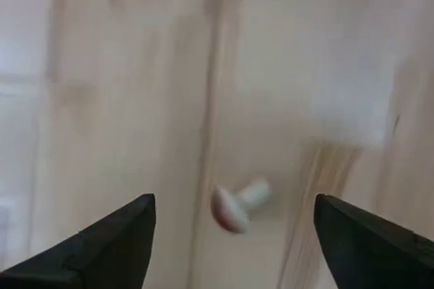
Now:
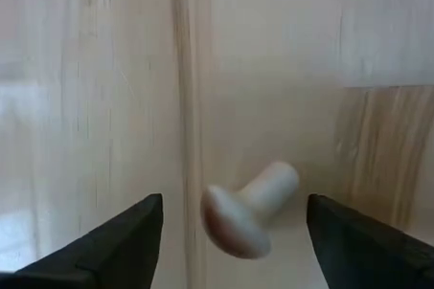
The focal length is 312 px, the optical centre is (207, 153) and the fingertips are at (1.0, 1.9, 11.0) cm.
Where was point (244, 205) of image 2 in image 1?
[239, 203]
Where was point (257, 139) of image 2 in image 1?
[249, 162]
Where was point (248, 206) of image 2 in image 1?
[241, 204]
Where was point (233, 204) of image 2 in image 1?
[232, 201]
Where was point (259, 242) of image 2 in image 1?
[246, 225]
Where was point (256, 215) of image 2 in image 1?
[245, 211]
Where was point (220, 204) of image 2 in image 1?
[225, 200]
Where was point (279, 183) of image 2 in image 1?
[260, 192]
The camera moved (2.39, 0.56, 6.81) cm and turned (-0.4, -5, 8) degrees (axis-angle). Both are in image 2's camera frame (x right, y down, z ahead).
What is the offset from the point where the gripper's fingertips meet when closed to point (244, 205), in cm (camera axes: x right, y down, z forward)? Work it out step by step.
Match in image 1: (239, 203)
Lens distortion: small
Without the rotation = (239, 203) rotated by (0.4, 5, -8) degrees = (273, 195)
Disparity in x = 273 - 244 = 29 px
Pixels from centre = 273 - 207 = 66 px
Depth = (focal length * move right - pixels from centre * move ahead) / disparity = (312 * 2.39 - 66 * 6.81) / 29 = (745.68 - 449.46) / 29 = 296.22 / 29 = 10.2 cm
Right of the camera = (x - centre x) * depth / focal length = (244 - 207) * 10.2 / 312 = 1.2 cm
Down from the camera = (y - centre y) * depth / focal length = (205 - 153) * 10.2 / 312 = 1.7 cm
From the fingertips = (right, down, depth) - fingertips = (1.2, 1.7, 10.2) - (1.0, 1.9, 11.0) = (0.2, -0.2, -0.8) cm
Would closing now pinch that exact spot? yes
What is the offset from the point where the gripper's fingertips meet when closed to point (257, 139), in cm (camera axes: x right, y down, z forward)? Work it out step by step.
Match in image 1: (249, 162)
Lens distortion: small
Without the rotation = (249, 162) rotated by (0.4, 5, -8) degrees = (278, 152)
Disparity in x = 278 - 257 = 21 px
Pixels from centre = 278 - 207 = 71 px
Depth = (focal length * move right - pixels from centre * move ahead) / disparity = (312 * 2.39 - 71 * 6.81) / 21 = (745.68 - 483.51) / 21 = 262.17 / 21 = 12.5 cm
Right of the camera = (x - centre x) * depth / focal length = (257 - 207) * 12.5 / 312 = 2.0 cm
Down from the camera = (y - centre y) * depth / focal length = (139 - 153) * 12.5 / 312 = -0.6 cm
From the fingertips = (right, down, depth) - fingertips = (2.0, -0.6, 12.5) - (1.0, 1.9, 11.0) = (1.0, -2.5, 1.5) cm
Would closing now pinch that exact spot? no
